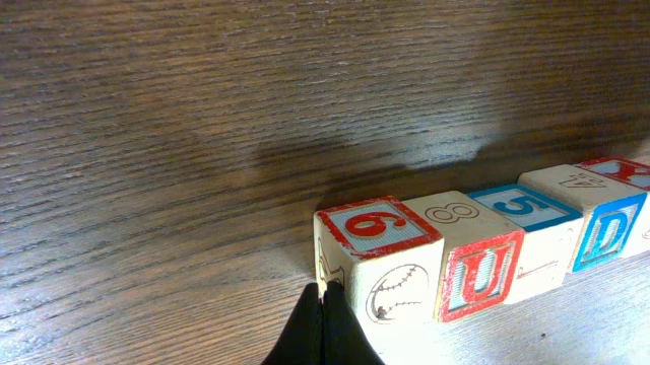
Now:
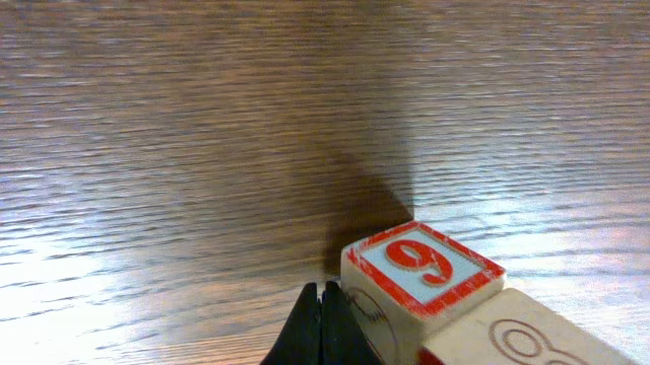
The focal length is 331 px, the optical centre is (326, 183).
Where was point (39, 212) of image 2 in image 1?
out of view
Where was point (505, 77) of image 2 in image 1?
[270, 20]
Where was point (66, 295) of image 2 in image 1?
out of view
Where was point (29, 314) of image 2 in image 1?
out of view
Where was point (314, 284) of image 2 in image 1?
on the gripper
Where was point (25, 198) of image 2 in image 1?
out of view
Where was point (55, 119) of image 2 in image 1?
out of view
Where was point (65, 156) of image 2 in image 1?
out of view
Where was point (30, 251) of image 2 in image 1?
out of view
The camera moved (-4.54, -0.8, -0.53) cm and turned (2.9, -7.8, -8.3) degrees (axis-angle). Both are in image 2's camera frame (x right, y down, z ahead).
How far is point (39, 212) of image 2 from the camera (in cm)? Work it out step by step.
In image 1: out of view, so can't triangulate
Depth by eye ≈ 8.1 cm
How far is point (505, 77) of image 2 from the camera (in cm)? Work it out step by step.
In image 1: (270, 20)
Lens distortion: small
With the camera's turn undone = (270, 20) rotated by (-2.9, 7.8, 8.3) degrees = (338, 39)
Shift in x = 338 - 505 = -167 px
Pixels from centre = 338 - 326 = 12 px
Depth = (focal length · move right - pixels from centre · move ahead) / shift = (331 · (-4.54) - 12 · (-0.53)) / (-167) = (-1502.74 - (-6.36)) / (-167) = -1496.38 / (-167) = 9.0 cm
